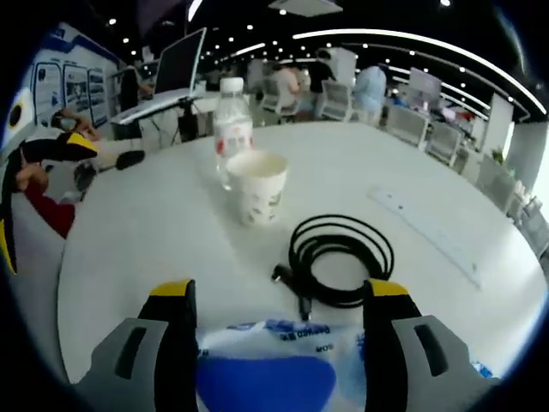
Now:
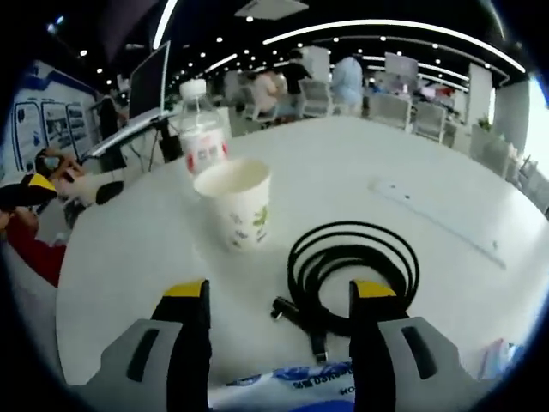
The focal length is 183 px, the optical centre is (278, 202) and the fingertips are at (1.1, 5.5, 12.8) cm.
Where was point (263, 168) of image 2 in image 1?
[283, 161]
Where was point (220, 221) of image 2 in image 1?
[242, 197]
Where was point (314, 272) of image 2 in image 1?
[310, 250]
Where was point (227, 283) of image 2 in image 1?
[239, 250]
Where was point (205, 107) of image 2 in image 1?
[239, 102]
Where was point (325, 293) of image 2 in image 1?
[317, 268]
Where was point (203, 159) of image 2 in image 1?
[232, 145]
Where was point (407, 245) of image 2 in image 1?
[389, 245]
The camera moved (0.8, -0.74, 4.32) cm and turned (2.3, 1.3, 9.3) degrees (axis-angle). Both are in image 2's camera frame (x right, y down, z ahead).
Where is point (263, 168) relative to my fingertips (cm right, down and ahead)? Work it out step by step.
Same point in image 1: (283, 161)
Lens distortion: small
Without the rotation = (283, 161) rotated by (-2.3, -1.3, -9.3) degrees = (273, 169)
Parallax in x = 273 - 263 = 10 px
Pixels from centre = 273 - 278 = -5 px
Depth = (focal length * move right - pixels from centre * move ahead) / parallax = (183 * 0.8 - (-5) * 4.32) / 10 = (146.4 - (-21.6)) / 10 = 168 / 10 = 16.8 cm
Right of the camera = (x - centre x) * depth / focal length = (263 - 278) * 16.8 / 183 = -1.4 cm
Down from the camera = (y - centre y) * depth / focal length = (168 - 202) * 16.8 / 183 = -3.1 cm
From the fingertips = (right, down, depth) - fingertips = (-1.4, -3.1, 16.8) - (1.1, 5.5, 12.8) = (-2.5, -8.6, 4.0) cm
Would the fingertips close on that exact spot? no
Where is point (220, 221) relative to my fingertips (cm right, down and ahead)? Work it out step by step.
Same point in image 1: (242, 197)
Lens distortion: too large to triangulate
Estimated depth ~ 15.4 cm
Right of the camera ~ -5.1 cm
Down from the camera ~ 1.6 cm
From the fingertips = (right, down, depth) - fingertips = (-5.1, 1.6, 15.4) - (1.1, 5.5, 12.8) = (-6.2, -3.9, 2.6) cm
Would the fingertips close on that exact spot? no
